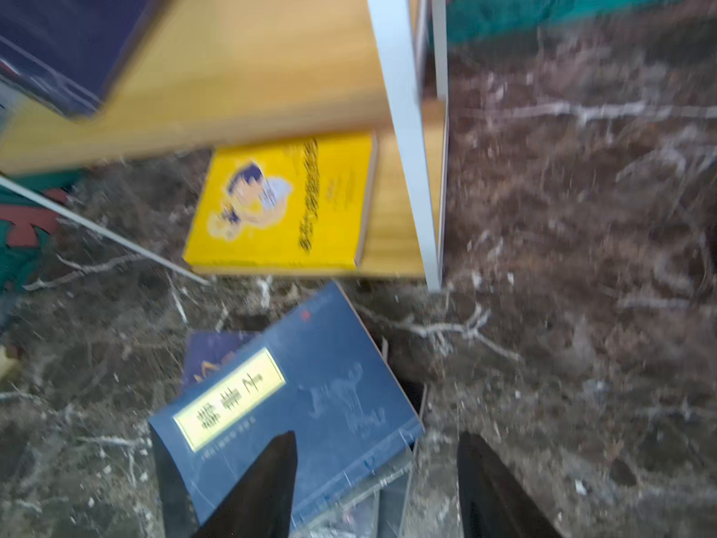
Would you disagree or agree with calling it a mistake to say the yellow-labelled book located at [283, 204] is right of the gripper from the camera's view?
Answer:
agree
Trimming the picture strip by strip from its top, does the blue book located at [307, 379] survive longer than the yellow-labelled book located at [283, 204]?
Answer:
yes
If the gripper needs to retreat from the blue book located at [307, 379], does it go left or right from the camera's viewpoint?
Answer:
right
